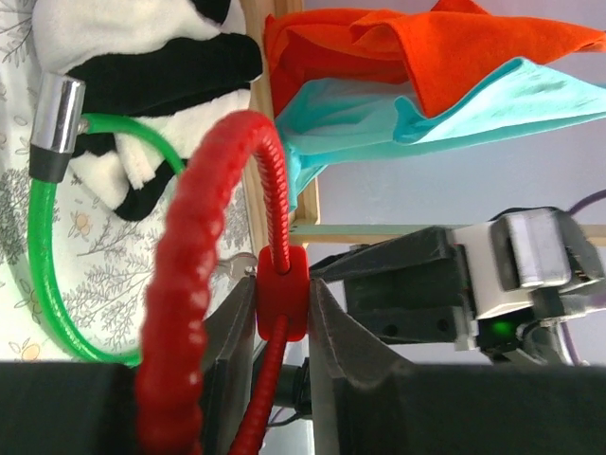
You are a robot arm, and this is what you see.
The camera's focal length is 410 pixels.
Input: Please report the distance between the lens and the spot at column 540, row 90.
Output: Roughly 31.3 cm from the viewpoint.
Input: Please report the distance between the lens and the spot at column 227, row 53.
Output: Roughly 36.4 cm from the viewpoint.
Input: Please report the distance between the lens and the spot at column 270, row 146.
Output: Roughly 7.6 cm from the viewpoint.
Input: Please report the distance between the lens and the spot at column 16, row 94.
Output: Roughly 23.9 cm from the viewpoint.
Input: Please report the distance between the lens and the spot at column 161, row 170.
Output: Roughly 34.9 cm from the viewpoint.
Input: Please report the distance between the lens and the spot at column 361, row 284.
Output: Roughly 29.2 cm from the viewpoint.
